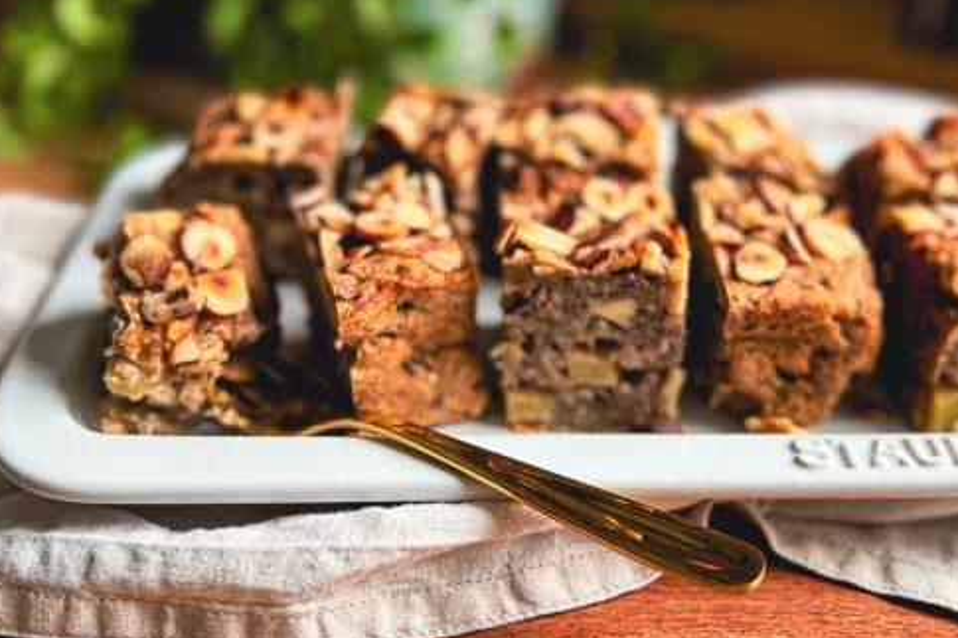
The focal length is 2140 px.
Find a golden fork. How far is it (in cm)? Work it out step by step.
Location: (579, 508)
Endpoints: (299, 429), (761, 575)
Size in the image = √((761 − 299)² + (575 − 429)²) = 485 px
Real size ≈ 11.0 cm
Depth = focal length × real size ÷ size in the image = 2140 × 11.0 ÷ 485 = 48.5 cm
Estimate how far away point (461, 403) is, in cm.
52.4
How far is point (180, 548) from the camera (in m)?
0.484
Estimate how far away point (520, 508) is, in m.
0.493
